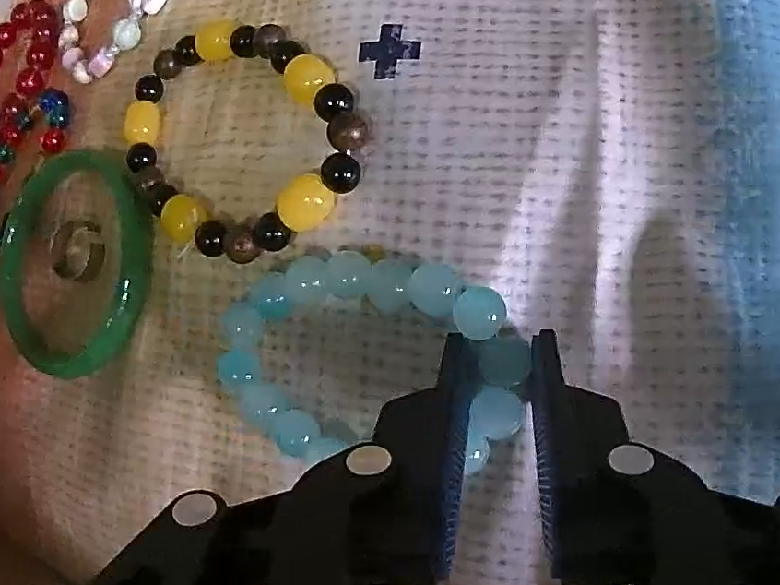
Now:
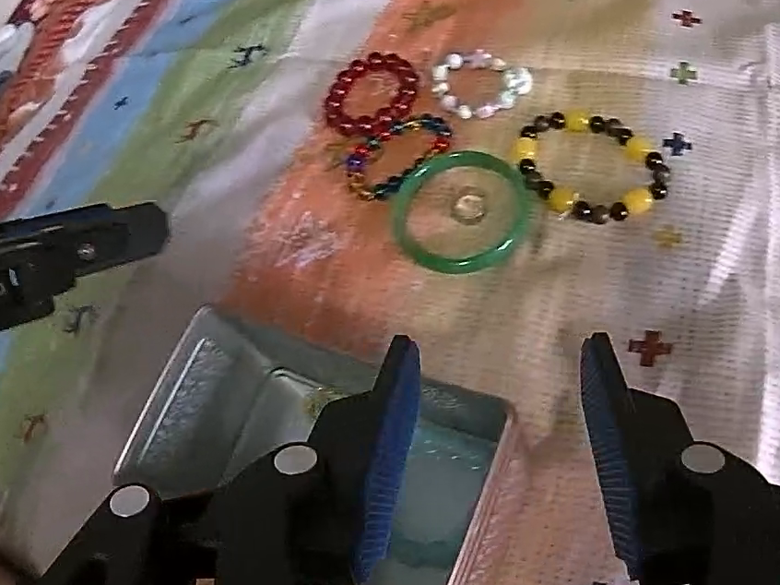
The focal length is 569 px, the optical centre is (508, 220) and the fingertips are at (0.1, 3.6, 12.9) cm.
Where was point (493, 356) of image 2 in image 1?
[128, 526]
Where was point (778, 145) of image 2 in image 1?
[622, 5]
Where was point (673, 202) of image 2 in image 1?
[377, 194]
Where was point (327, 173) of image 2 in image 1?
out of view
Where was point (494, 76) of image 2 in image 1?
out of view
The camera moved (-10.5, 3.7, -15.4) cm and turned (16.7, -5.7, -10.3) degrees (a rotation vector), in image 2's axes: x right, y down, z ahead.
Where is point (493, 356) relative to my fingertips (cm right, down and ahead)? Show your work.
Match in image 1: (128, 526)
Lens distortion: too large to triangulate
Depth ≈ 25.8 cm
Right of the camera = (x - centre x) · depth / focal length = (493 - 508) · 25.8 / 569 = -0.7 cm
Down from the camera = (y - centre y) · depth / focal length = (356 - 220) · 25.8 / 569 = 6.2 cm
Offset = (right, down, depth) - fingertips = (-0.7, 6.2, 25.8) - (0.1, 3.6, 12.9) = (-0.8, 2.6, 12.9) cm
Between the fingers? no
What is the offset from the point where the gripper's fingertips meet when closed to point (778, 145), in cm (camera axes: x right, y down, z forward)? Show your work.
Match in image 1: (622, 5)
Lens distortion: too large to triangulate
Depth ≈ 29.8 cm
Right of the camera ≈ 15.5 cm
Down from the camera ≈ -4.3 cm
Offset = (right, down, depth) - fingertips = (15.5, -4.3, 29.8) - (0.1, 3.6, 12.9) = (15.4, -7.9, 16.9) cm
Between the fingers? no
